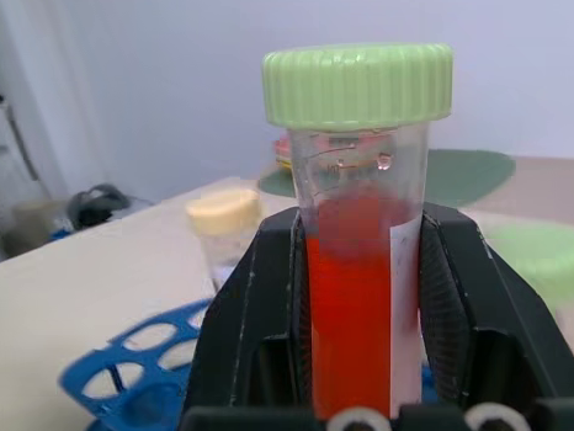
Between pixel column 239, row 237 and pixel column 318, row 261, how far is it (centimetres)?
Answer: 13.3 cm
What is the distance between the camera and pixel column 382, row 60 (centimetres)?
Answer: Approximately 6.9 cm.
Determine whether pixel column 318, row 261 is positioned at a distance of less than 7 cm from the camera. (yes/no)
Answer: No.
